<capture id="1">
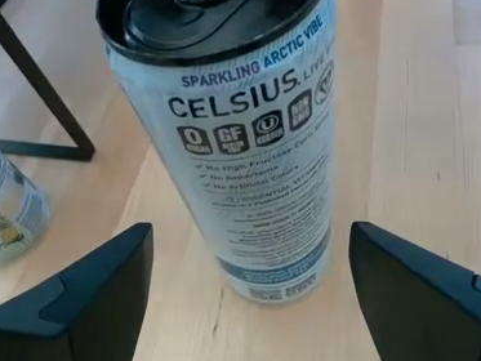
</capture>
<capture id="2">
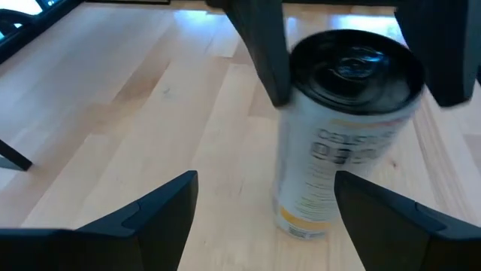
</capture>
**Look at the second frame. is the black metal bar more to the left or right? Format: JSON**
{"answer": "left"}

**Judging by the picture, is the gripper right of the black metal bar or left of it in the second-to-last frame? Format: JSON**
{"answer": "right"}

